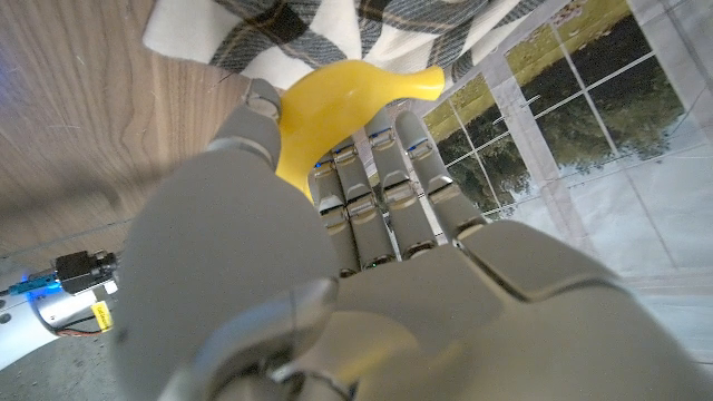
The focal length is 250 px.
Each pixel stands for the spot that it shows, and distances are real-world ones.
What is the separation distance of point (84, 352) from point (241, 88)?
679 millimetres

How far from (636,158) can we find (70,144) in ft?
2.370

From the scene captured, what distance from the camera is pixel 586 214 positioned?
1.428 ft

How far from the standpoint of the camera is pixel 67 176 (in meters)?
0.286

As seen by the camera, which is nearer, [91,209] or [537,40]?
[91,209]

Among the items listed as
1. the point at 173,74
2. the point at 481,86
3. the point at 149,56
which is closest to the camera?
the point at 149,56

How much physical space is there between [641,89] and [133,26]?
60.2 cm

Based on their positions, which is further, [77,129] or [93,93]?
[77,129]

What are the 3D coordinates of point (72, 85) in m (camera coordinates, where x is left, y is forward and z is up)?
(0.219, 0.195, 0.088)

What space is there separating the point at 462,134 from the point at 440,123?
0.197ft

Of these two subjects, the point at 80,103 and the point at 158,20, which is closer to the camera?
the point at 158,20

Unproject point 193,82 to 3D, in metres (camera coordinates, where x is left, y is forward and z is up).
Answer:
(0.159, 0.249, 0.115)

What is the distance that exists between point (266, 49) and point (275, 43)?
1.3 centimetres

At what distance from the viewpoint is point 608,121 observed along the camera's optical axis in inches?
15.26

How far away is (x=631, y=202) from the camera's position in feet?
1.285

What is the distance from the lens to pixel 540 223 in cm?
48.9

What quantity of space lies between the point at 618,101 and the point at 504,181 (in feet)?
0.633

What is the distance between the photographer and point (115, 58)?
0.626ft

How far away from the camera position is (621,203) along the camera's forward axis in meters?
0.400

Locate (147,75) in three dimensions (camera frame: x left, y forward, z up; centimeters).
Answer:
(17.9, 21.7, 10.6)

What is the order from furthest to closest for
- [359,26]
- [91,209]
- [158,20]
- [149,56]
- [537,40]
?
[537,40], [91,209], [359,26], [149,56], [158,20]

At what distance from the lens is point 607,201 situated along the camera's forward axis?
41.1cm

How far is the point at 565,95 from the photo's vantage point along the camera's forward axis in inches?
16.42
